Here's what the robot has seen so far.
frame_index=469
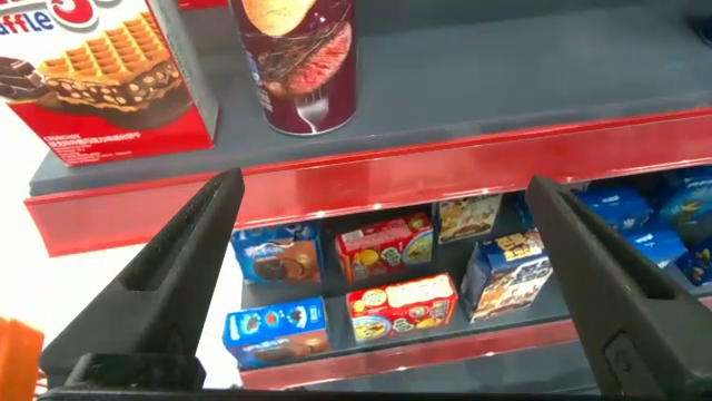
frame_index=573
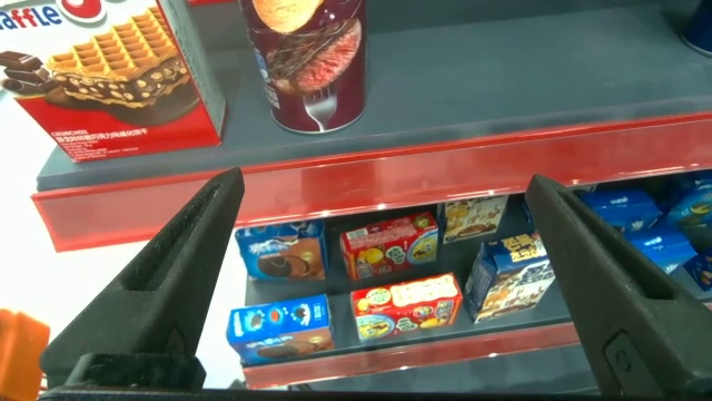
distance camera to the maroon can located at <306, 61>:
18.1 centimetres.
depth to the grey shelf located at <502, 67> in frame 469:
25.5 centimetres.
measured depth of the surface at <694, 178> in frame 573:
51.3 centimetres.
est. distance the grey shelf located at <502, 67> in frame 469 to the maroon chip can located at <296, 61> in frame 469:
15.3 centimetres.
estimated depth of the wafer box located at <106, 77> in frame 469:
16.9 centimetres.
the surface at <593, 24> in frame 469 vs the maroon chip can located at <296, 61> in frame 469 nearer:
The maroon chip can located at <296, 61> in frame 469.
